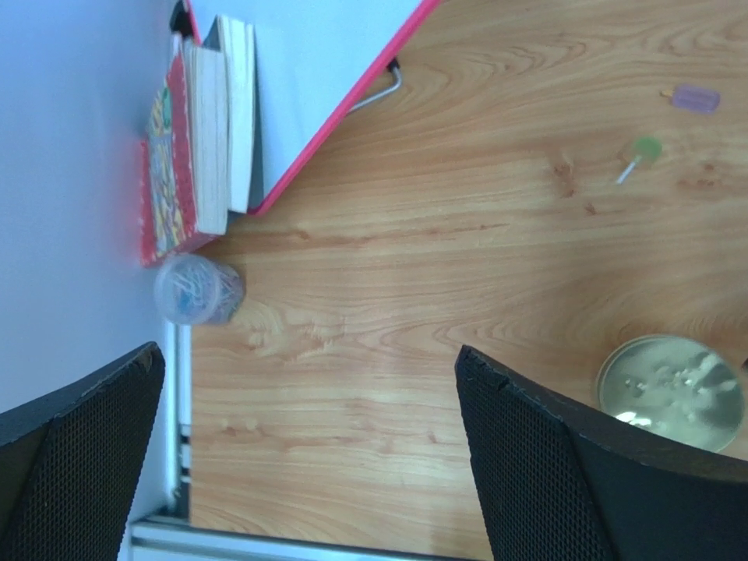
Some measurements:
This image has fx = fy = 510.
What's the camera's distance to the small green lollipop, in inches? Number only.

14.1

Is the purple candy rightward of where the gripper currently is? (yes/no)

yes

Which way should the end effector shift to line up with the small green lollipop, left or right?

right

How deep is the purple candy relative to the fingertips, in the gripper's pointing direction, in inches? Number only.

9.6

